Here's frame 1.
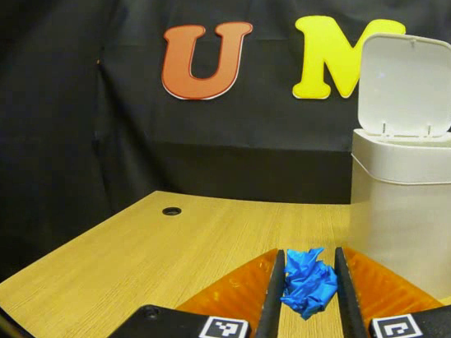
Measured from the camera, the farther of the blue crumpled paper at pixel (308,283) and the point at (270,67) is the point at (270,67).
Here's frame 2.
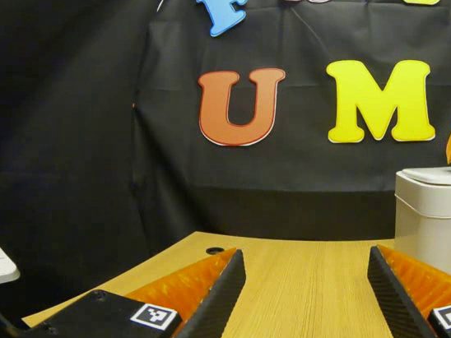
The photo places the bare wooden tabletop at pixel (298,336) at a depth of 321 mm.
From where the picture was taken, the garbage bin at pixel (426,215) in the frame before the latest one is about 209 mm away.
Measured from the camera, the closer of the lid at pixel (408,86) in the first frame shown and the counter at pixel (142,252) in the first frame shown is the lid.
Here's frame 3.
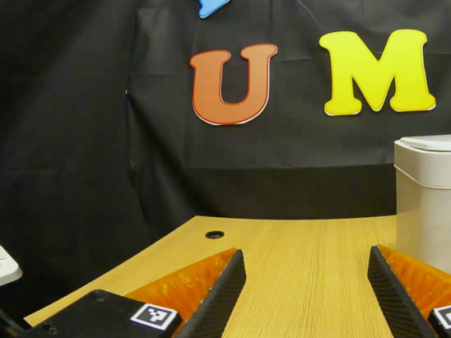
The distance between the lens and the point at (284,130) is 723 mm.
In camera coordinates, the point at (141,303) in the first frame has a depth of 338 mm.
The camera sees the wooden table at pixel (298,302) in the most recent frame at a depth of 368 mm.
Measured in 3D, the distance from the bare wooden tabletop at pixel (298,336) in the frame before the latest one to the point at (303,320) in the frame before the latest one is 45 mm.
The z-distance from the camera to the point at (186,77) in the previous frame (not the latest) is 839 mm.
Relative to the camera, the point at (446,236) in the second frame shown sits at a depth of 215 mm.
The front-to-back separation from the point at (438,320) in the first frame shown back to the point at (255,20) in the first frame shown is 614 mm.
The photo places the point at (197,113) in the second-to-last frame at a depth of 845 mm.
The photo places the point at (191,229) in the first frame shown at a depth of 587 mm.
